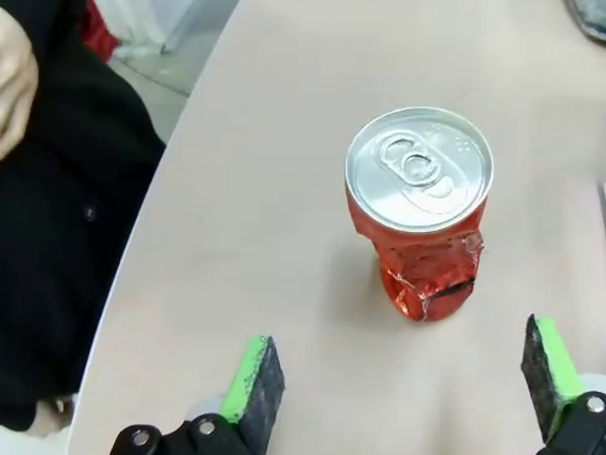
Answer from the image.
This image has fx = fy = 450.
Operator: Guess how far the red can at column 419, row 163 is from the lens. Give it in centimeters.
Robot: 14.9 centimeters.
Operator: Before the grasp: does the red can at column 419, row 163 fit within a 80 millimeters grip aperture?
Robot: Yes.
